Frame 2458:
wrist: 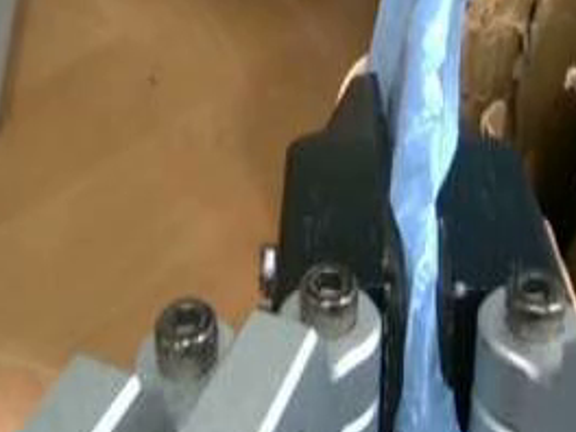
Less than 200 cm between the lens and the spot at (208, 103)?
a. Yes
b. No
a
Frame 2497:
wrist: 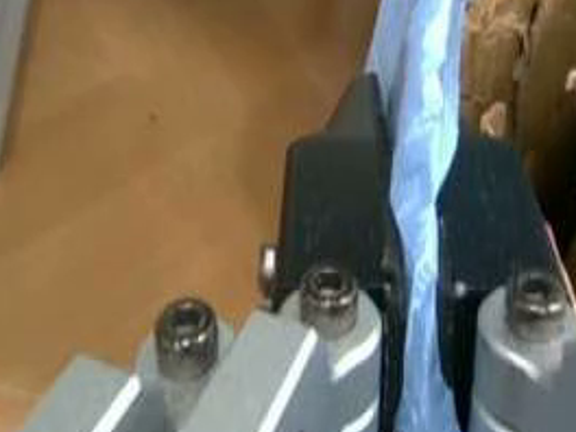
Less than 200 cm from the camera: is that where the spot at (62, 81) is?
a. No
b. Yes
b
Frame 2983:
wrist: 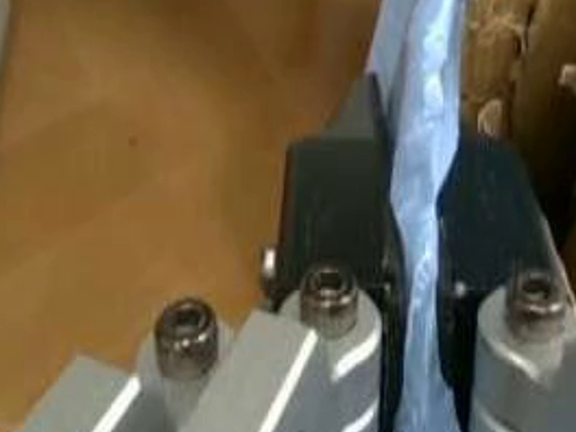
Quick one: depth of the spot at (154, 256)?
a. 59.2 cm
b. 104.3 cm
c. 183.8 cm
b
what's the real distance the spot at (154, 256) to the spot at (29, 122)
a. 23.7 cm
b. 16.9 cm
a
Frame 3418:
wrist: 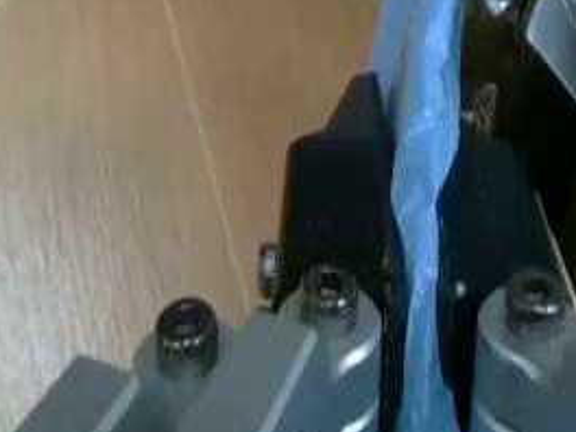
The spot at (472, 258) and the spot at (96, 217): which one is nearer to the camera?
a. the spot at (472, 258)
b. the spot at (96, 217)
a
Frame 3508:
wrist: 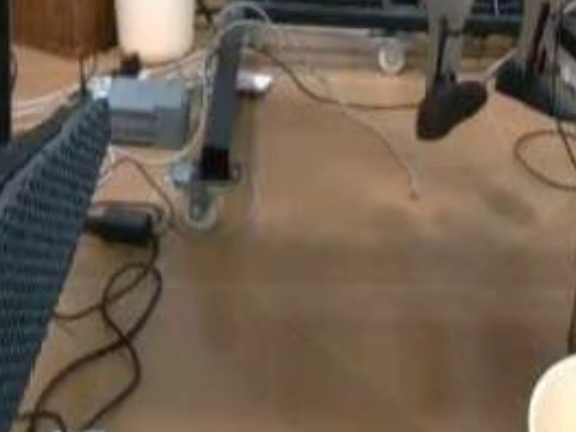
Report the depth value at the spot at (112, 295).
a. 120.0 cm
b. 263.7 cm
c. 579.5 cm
a
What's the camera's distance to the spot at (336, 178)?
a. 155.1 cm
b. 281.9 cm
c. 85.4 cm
a
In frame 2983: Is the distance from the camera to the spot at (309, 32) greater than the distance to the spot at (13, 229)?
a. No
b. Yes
b
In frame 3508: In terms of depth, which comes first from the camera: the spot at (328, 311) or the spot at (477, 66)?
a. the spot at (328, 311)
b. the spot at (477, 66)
a
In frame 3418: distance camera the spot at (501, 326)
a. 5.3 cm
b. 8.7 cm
b
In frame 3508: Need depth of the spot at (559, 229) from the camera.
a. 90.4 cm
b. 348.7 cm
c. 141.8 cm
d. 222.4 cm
c
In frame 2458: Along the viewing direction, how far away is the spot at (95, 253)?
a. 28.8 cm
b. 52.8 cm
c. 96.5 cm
c
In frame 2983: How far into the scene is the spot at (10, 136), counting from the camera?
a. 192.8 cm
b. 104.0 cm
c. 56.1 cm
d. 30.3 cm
b
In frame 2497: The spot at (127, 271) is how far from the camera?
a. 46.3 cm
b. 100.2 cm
b
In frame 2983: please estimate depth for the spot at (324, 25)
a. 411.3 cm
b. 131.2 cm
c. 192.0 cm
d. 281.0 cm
b
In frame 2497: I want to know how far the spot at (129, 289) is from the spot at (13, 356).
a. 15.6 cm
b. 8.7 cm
a
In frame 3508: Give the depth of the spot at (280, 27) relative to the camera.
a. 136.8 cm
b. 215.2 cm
b
